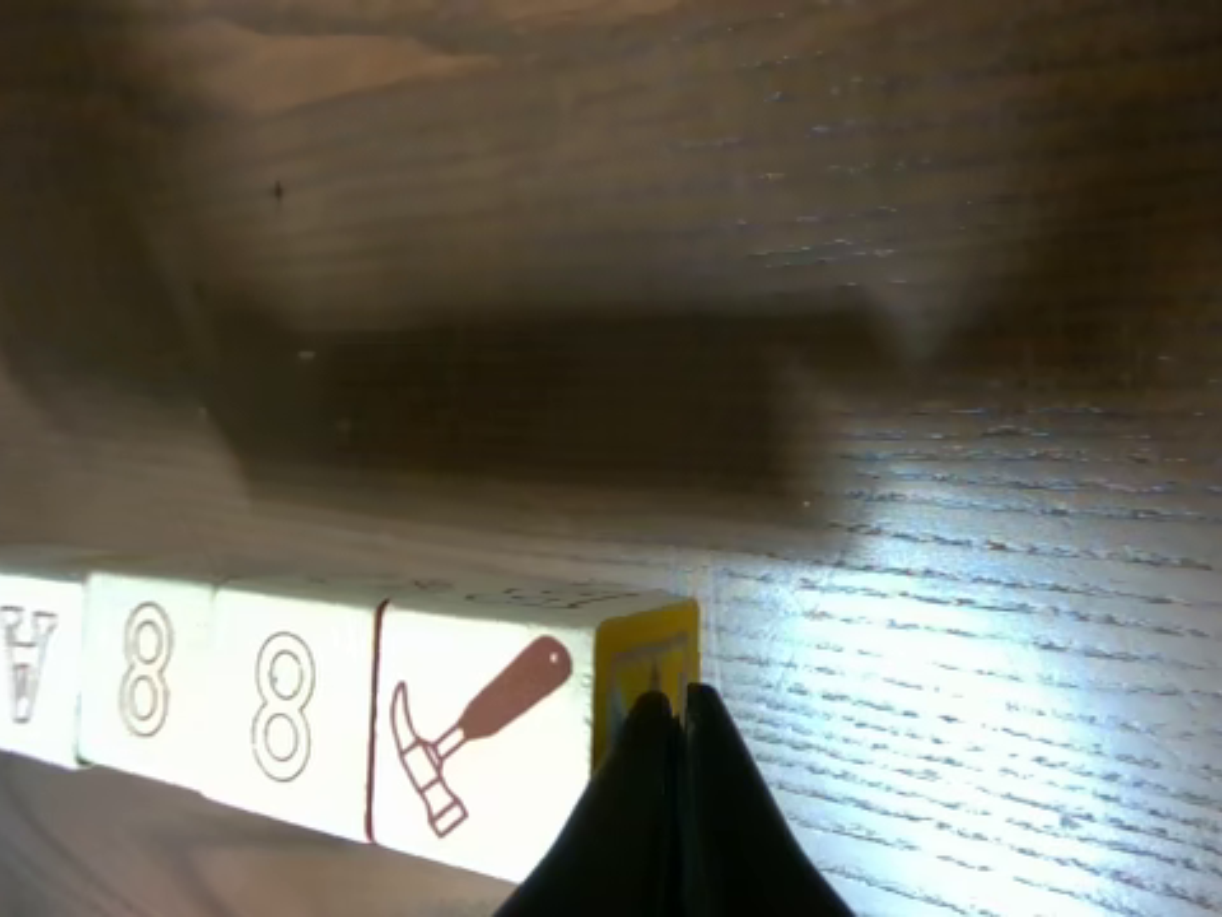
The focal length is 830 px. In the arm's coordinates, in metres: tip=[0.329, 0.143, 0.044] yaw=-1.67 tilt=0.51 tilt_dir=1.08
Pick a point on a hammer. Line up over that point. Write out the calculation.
Hammer: pixel (535, 673)
Where the gripper would land: (799, 592)
Offset right in the picture ≈ -0.010 m
Offset up in the picture ≈ 0.011 m (measured parallel to the ground, though from here the point appears below the landing spot)
Picture right, in the arm's axes = (cos(yaw), sin(yaw)) = (cos(-1.67), sin(-1.67)) = (-0.099, -0.995)
Picture up, in the arm's axes = (-sin(yaw), cos(yaw)) = (0.995, -0.099)
Move = offset right * picture right + offset up * picture up = -0.010 * (-0.099, -0.995) + 0.011 * (0.995, -0.099) = (0.012, 0.009) m
New position = tip + move = (0.329, 0.143) + (0.012, 0.009) = (0.341, 0.152) m
Length of the move = sqrt(0.012^2 + 0.009^2) = 0.015 m
Already lined up (within 0.02 m)? 0.015 < 0.02, so yes
